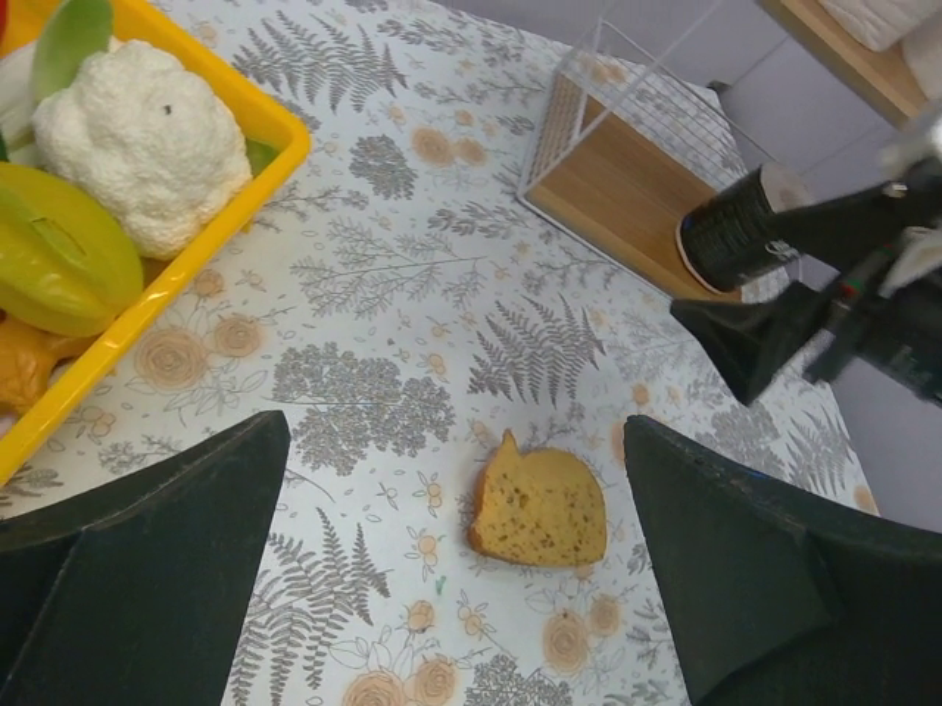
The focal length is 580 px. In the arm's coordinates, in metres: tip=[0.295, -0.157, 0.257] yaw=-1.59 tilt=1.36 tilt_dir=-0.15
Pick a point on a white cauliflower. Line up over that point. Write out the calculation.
White cauliflower: at (139, 131)
Where the gripper would land: (251, 540)
Error right in the image ≈ -0.103 m
Error up in the image ≈ 0.178 m
Image right, in the arm's axes = (cos(yaw), sin(yaw)) = (cos(-1.59), sin(-1.59)) = (-0.019, -1.000)
Image up, in the arm's axes = (-sin(yaw), cos(yaw)) = (1.000, -0.019)
Move = error right * image right + error up * image up = -0.103 * (-0.019, -1.000) + 0.178 * (1.000, -0.019) = (0.180, 0.100) m
Target = tip + move = (0.295, -0.157) + (0.180, 0.100) = (0.475, -0.057) m
Distance to move = sqrt(0.180^2 + 0.100^2) = 0.206 m
Lined up to begin with (within 0.02 m)? 0.206 >= 0.02, so no
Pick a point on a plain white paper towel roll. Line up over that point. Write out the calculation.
Plain white paper towel roll: at (877, 22)
Where the gripper would land: (251, 540)
Error right in the image ≈ 0.285 m
Error up in the image ≈ 0.310 m
Image right, in the arm's axes = (cos(yaw), sin(yaw)) = (cos(-1.59), sin(-1.59)) = (-0.019, -1.000)
Image up, in the arm's axes = (-sin(yaw), cos(yaw)) = (1.000, -0.019)
Move = error right * image right + error up * image up = 0.285 * (-0.019, -1.000) + 0.310 * (1.000, -0.019) = (0.305, -0.291) m
Target = tip + move = (0.295, -0.157) + (0.305, -0.291) = (0.600, -0.448) m
Distance to move = sqrt(0.305^2 + (-0.291)^2) = 0.422 m
Lined up to begin with (within 0.02 m)? 0.422 >= 0.02, so no
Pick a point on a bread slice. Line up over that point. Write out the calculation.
Bread slice: at (537, 499)
Where the gripper would land: (251, 540)
Error right in the image ≈ 0.184 m
Error up in the image ≈ 0.039 m
Image right, in the arm's axes = (cos(yaw), sin(yaw)) = (cos(-1.59), sin(-1.59)) = (-0.019, -1.000)
Image up, in the arm's axes = (-sin(yaw), cos(yaw)) = (1.000, -0.019)
Move = error right * image right + error up * image up = 0.184 * (-0.019, -1.000) + 0.039 * (1.000, -0.019) = (0.036, -0.185) m
Target = tip + move = (0.295, -0.157) + (0.036, -0.185) = (0.331, -0.342) m
Distance to move = sqrt(0.036^2 + (-0.185)^2) = 0.188 m
Lined up to begin with (within 0.02 m)? 0.188 >= 0.02, so no
